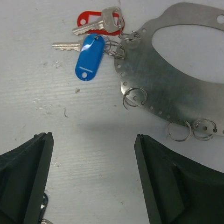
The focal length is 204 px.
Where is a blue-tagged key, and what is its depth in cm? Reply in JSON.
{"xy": [90, 57], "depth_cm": 21.0}
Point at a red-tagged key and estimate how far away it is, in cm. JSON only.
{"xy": [90, 19], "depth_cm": 21.1}
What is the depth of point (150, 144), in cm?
11.6
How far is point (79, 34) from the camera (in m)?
0.213
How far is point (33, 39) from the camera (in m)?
0.219
